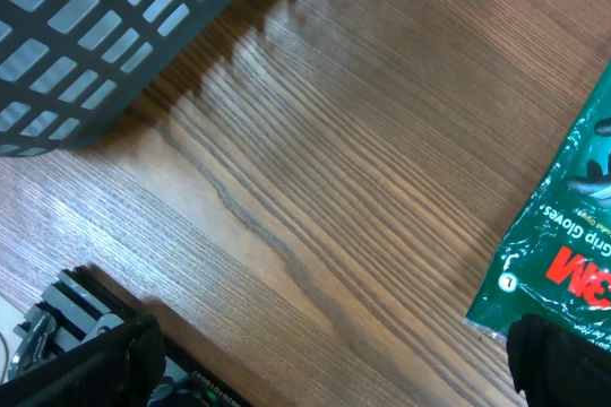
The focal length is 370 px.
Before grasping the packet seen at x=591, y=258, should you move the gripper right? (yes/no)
Yes.

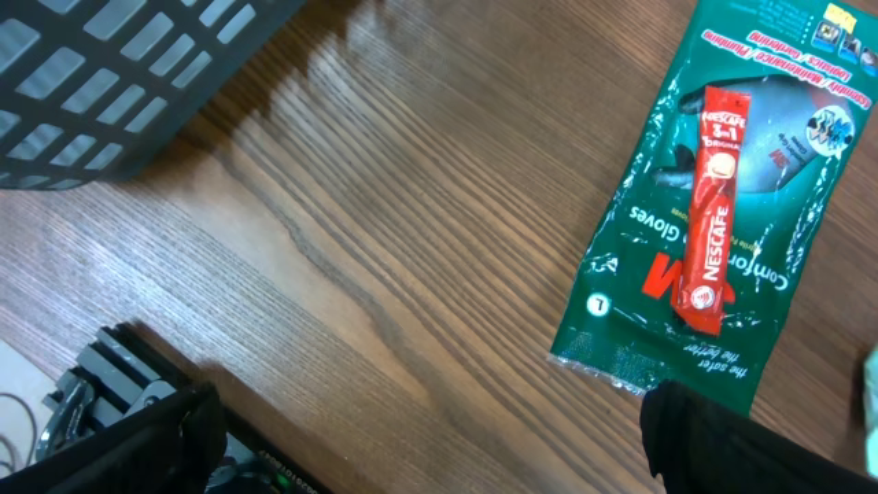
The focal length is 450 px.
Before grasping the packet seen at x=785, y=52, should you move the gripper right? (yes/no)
Yes.

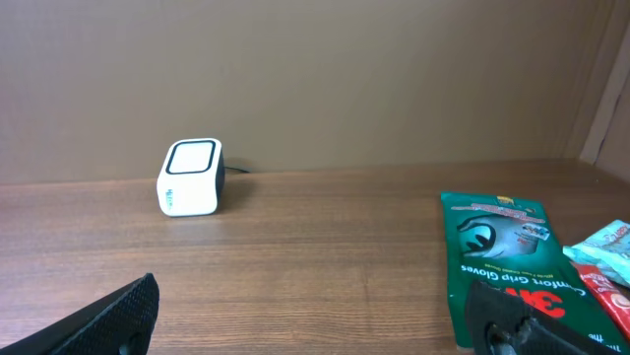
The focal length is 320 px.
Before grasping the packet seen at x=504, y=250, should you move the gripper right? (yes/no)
Yes.

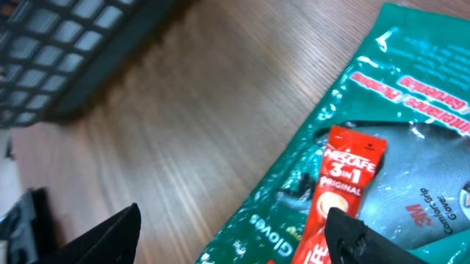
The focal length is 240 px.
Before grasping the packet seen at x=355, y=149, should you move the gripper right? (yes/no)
Yes.

